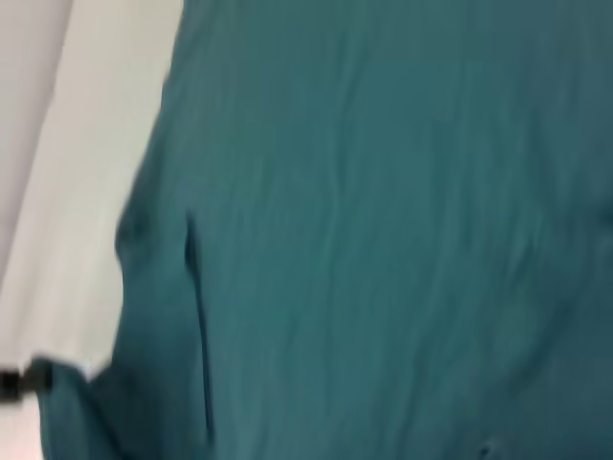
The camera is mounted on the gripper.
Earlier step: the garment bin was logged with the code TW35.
**Question:** Depth-wise, the spot at pixel (345, 66) or the point @ (383, 231): which comes first?
**Answer:** the point @ (383, 231)

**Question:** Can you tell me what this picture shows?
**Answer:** A blurry close-up shows a wrinkled teal fabric filling most of the view, with a pale surface along the left side and a small dark object at the left edge.

**Question:** Now determine: the spot at pixel (384, 208) or the spot at pixel (156, 172), which is farther from the camera?
**Answer:** the spot at pixel (156, 172)

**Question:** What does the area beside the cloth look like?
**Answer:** It is a plain, pale, off-white surface.

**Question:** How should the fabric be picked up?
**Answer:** Gently pinch a loose fold

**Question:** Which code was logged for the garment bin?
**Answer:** The garment bin was logged as TW35.

**Question:** The spot at pixel (303, 157) is how far from the camera, in cm? A rough figure will do. Say it as you would aloud.
**Answer:** forty-one centimetres

